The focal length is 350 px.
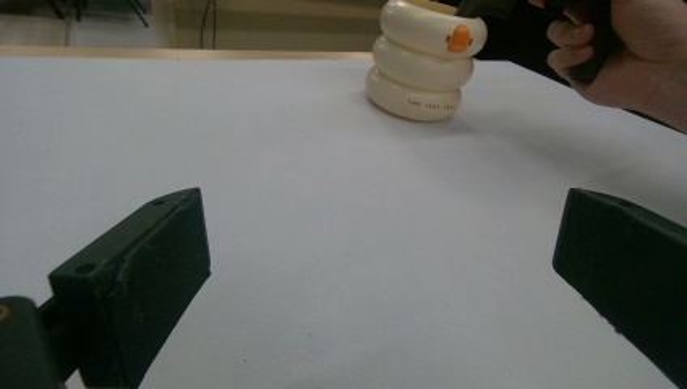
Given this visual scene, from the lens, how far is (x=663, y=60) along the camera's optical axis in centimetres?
26.2

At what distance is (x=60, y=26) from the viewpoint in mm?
2374

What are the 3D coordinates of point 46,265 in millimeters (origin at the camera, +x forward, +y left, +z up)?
(152, 130, -31)

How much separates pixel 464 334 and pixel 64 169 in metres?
0.238

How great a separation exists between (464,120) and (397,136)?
110 mm

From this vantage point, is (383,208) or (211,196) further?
(383,208)

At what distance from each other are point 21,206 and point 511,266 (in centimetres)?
26.7

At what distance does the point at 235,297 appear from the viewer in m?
0.159

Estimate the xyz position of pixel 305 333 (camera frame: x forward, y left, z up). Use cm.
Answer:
(15.2, 1.7, -6.0)

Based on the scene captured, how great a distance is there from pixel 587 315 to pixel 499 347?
0.214ft

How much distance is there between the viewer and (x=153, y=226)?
0.069 meters

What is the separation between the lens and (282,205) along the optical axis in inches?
8.50

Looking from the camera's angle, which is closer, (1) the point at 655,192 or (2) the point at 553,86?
(1) the point at 655,192

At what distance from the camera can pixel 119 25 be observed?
2598 mm

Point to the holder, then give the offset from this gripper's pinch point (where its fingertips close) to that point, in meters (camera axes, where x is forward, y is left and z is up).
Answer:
[425, 60], offset (0.206, -0.064, 0.123)

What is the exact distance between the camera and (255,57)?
0.461 m

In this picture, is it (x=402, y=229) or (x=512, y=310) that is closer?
(x=512, y=310)

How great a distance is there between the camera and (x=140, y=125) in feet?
0.842
